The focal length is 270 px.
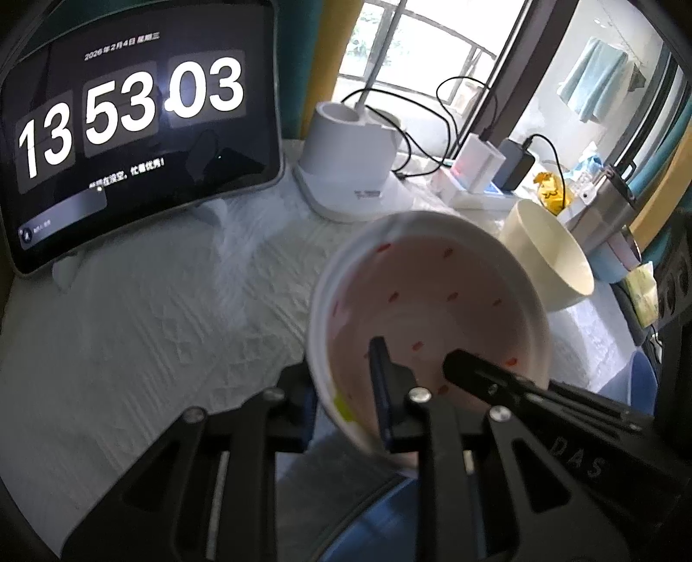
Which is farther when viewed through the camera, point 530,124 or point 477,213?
point 530,124

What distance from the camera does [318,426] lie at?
0.122 m

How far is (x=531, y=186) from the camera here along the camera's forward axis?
376mm

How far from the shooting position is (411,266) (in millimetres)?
139

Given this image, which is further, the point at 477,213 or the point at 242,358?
the point at 477,213

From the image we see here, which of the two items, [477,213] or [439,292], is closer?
[439,292]

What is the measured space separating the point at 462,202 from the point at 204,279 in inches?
10.43

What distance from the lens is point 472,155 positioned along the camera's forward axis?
242mm

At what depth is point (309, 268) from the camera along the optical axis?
6.95 inches

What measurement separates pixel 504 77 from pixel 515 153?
0.218m

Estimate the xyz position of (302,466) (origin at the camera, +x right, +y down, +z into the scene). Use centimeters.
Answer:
(-2.1, 9.3, 10.7)

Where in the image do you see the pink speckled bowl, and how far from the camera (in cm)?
[433, 303], 14.7 cm

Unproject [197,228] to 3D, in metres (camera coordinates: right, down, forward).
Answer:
(-0.105, -0.037, 0.168)

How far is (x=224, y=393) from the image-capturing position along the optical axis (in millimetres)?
117

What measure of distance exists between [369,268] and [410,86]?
209.4 cm

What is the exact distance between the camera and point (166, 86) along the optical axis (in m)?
0.113

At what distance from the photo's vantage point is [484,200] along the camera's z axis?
0.279m

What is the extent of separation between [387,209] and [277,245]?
0.342ft
